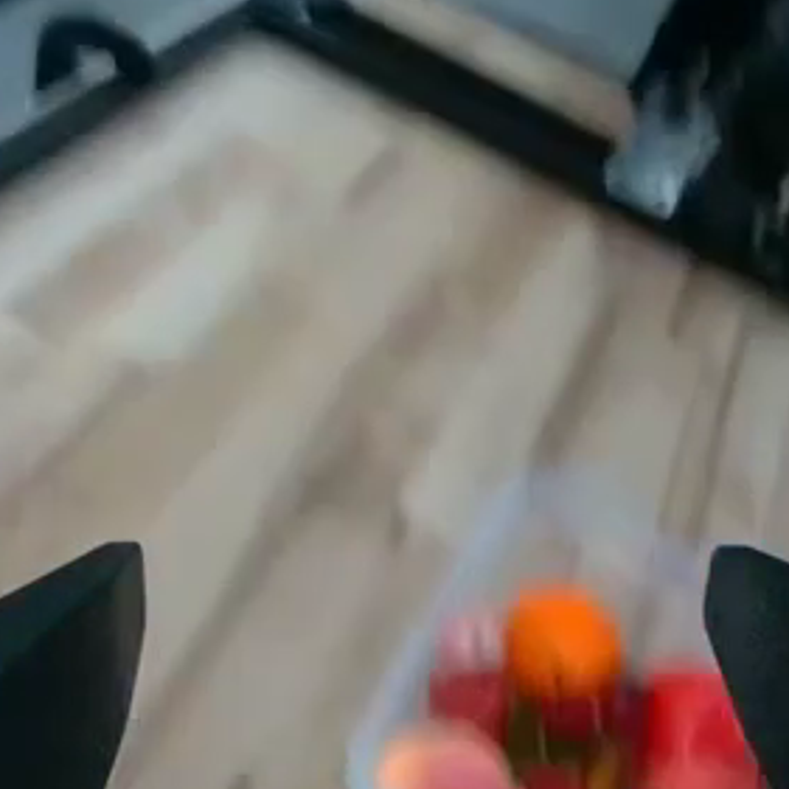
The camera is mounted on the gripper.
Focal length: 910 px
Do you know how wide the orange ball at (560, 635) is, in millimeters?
To fit around the orange ball at (560, 635), the fingers should spread 48 millimeters.
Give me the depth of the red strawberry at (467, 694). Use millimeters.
Measured from the camera, the red strawberry at (467, 694) is 348 millimeters away.
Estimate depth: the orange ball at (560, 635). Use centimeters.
The orange ball at (560, 635) has a depth from the camera of 36.3 centimeters.
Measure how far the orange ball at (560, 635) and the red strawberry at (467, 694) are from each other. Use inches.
The direct distance between the orange ball at (560, 635) and the red strawberry at (467, 694) works out to 1.8 inches.
